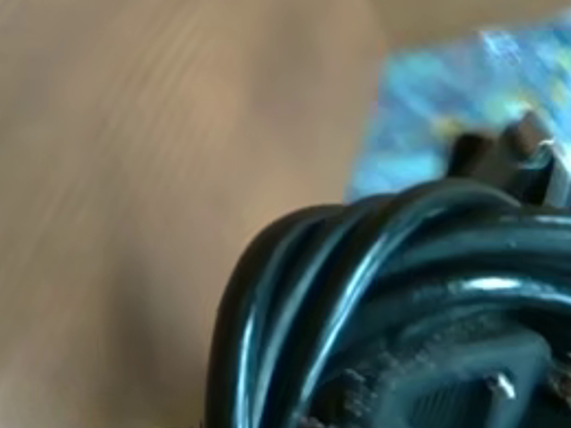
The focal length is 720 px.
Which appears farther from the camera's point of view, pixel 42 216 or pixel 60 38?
pixel 60 38

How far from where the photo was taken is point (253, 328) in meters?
0.088

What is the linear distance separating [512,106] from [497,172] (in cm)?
66.6

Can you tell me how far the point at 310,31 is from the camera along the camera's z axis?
25.76 inches

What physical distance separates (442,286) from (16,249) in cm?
27.7

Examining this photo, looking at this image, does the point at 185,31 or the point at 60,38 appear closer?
the point at 60,38

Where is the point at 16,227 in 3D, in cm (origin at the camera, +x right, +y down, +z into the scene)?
(-12.9, 0.6, 33.4)

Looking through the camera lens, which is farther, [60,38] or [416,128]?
[416,128]

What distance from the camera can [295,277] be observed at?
3.55 inches

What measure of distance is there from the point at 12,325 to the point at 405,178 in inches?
28.85

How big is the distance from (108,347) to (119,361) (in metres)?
0.011

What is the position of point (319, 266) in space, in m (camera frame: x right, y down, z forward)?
(0.004, 0.007, 0.091)

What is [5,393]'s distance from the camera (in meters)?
0.316

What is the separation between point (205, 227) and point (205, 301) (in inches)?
1.94

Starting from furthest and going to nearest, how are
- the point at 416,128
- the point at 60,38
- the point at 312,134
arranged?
the point at 416,128, the point at 312,134, the point at 60,38

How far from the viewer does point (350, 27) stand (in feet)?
2.441

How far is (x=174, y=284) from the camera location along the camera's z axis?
436mm

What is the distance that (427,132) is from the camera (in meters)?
0.937

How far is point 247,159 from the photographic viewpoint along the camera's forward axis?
0.529 m

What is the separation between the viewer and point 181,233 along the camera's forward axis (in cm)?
44.9

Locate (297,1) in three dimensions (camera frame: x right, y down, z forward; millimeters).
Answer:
(10, -190, 638)

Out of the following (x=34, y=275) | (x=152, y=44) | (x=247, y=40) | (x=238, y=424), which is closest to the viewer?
(x=238, y=424)

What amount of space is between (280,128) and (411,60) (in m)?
0.355
